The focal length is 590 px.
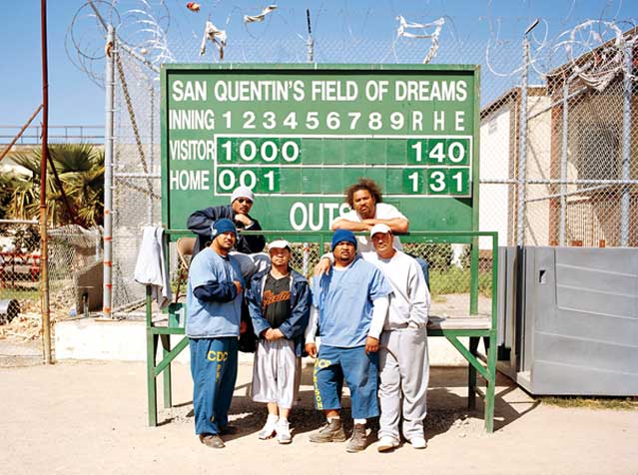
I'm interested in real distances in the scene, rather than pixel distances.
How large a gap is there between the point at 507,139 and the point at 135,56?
9.06 meters

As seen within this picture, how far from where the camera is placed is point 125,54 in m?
7.56

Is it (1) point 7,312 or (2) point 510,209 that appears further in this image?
(2) point 510,209

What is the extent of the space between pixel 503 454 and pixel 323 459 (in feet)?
4.43

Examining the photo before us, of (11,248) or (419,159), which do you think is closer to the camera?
(419,159)

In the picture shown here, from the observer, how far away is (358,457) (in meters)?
4.32

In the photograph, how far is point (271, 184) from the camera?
5754 millimetres

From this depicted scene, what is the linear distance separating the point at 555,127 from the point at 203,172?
9056 millimetres

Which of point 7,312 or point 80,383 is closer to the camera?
point 80,383

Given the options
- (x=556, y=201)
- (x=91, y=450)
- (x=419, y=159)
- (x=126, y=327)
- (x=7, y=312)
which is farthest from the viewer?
(x=556, y=201)

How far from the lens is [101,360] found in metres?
7.30

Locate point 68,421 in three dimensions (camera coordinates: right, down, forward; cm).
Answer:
(-219, 161, 516)

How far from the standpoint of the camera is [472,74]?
5.77 m

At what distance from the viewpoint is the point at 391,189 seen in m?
5.77

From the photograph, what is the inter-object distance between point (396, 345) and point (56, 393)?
3656mm

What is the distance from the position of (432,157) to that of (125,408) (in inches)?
149

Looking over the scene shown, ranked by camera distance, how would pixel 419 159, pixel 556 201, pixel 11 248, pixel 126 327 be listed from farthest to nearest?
pixel 11 248 → pixel 556 201 → pixel 126 327 → pixel 419 159

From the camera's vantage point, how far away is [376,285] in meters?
4.48

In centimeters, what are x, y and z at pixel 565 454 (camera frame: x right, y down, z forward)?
(183, 161, 438)

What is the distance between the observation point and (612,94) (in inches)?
415

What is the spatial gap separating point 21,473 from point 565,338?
184 inches

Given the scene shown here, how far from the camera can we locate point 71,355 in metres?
7.30

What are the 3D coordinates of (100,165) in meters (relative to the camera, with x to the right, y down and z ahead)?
(-4.59, -1.52, 12.37)
